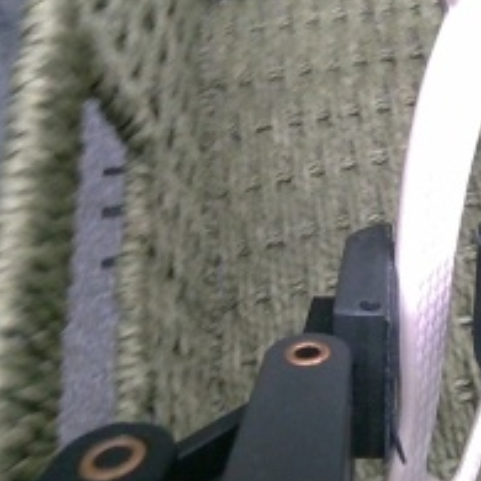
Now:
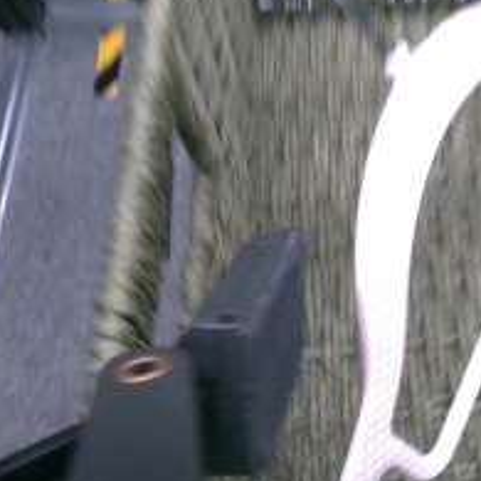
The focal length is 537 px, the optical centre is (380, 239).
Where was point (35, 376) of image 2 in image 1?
hidden
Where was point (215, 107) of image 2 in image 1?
[148, 80]
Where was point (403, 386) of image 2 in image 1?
hidden
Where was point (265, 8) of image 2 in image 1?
out of view
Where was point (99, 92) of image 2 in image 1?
hidden
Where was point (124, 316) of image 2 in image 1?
[7, 328]
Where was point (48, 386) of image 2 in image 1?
hidden
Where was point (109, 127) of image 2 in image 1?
hidden
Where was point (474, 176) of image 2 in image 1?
hidden
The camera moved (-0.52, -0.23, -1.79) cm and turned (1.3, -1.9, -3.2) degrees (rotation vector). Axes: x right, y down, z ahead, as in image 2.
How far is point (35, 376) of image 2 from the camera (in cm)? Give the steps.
Same point in image 1: hidden, so can't triangulate
Depth by eye ≈ 87.2 cm
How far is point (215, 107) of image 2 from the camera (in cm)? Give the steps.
Same point in image 1: (148, 80)
Lens distortion: small
Without the rotation = (148, 80) rotated by (-1.3, 1.9, 3.2) degrees = (179, 83)
Parallax in x = 179 - 215 = -36 px
Pixels from centre = 179 - 380 = -201 px
Depth = (focal length × move right - pixels from centre × move ahead) / parallax = (537 × (-0.52) - (-201) × (-1.79)) / (-36) = (-279.24 - 359.79) / (-36) = -639.03 / (-36) = 17.8 cm
